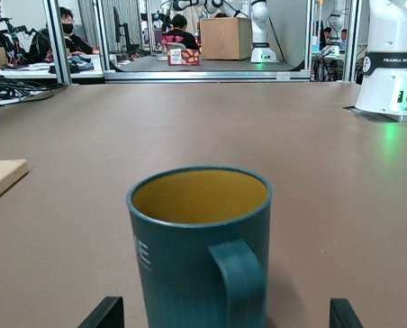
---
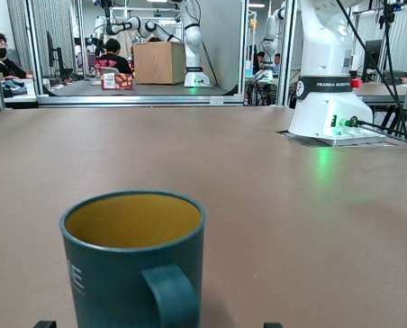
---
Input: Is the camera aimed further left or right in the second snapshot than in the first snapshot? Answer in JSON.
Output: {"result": "right"}
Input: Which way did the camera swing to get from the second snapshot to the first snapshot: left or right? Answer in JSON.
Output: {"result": "left"}
